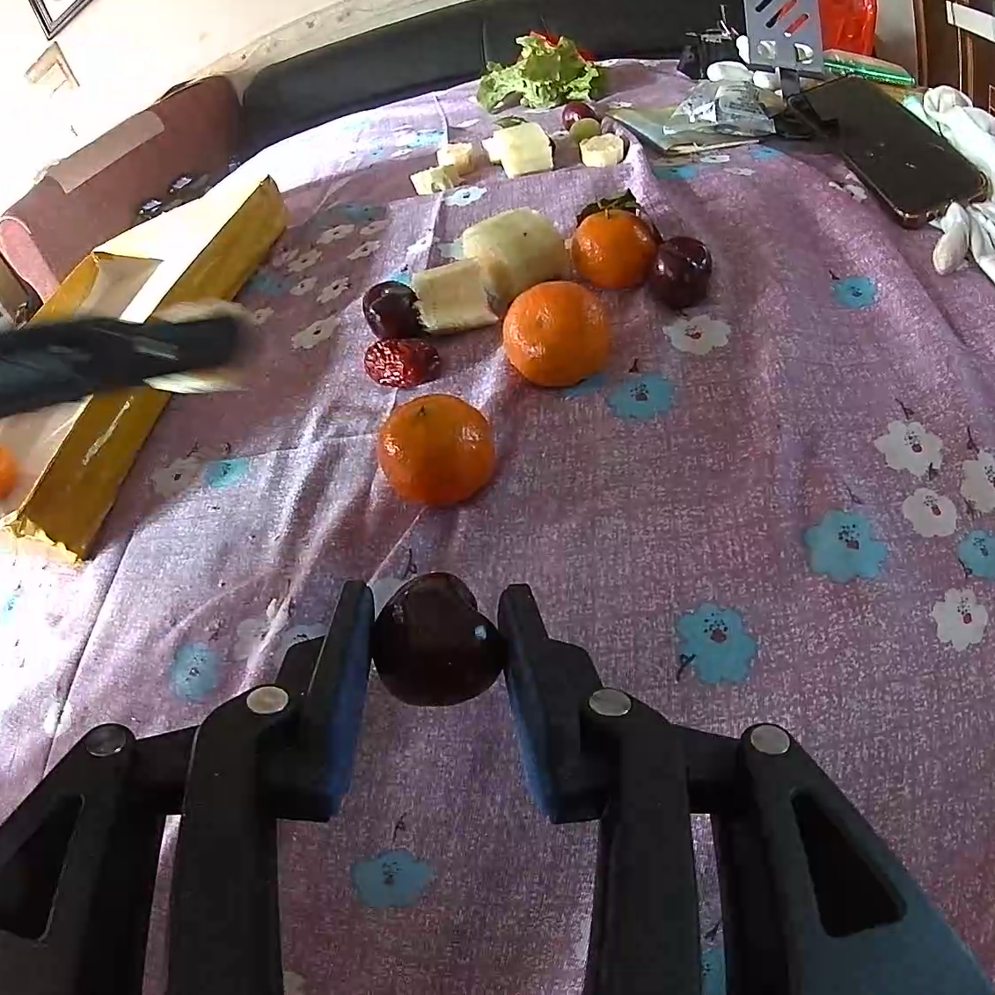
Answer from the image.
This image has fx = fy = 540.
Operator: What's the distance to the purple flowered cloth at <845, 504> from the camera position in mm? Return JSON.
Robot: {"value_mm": 120}
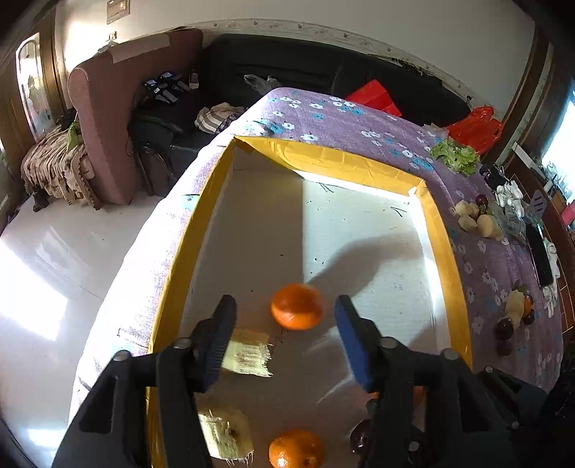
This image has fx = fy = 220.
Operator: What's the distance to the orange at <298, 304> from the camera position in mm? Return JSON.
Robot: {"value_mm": 131}
